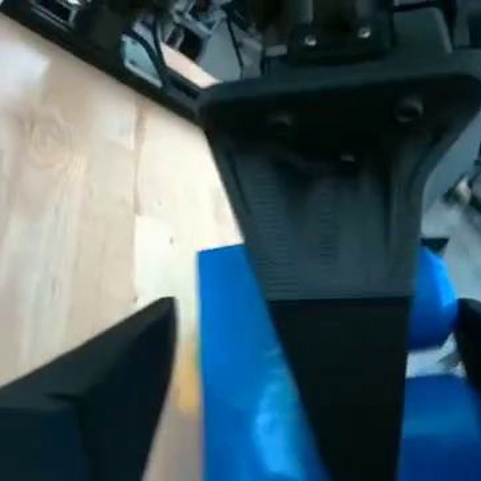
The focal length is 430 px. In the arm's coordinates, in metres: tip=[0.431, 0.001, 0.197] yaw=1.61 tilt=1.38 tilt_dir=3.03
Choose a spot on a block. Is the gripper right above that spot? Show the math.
Block: at (237, 333)
Going straight down, the gripper lands: below the picture
Offset right in the picture ≈ -0.017 m
Offset up in the picture ≈ -0.009 m, ignoring height (the point only appears above the landing spot because of the viewpoint)
Picture right, in the arm's axes = (cos(yaw), sin(yaw)) = (cos(1.61), sin(1.61)) = (-0.039, 0.999)
Picture up, in the arm's axes = (-sin(yaw), cos(yaw)) = (-0.999, -0.039)
Move = offset right * picture right + offset up * picture up = -0.017 * (-0.039, 0.999) + (-0.009) * (-0.999, -0.039) = (0.010, -0.017) m
Goal = tip + move = (0.431, 0.001) + (0.010, -0.017) = (0.441, -0.016) m
Distance to move = sqrt(0.010^2 + (-0.017)^2) = 0.01972 m
Lined up (within 0.02 m)? 0.01972 < 0.02, so yes
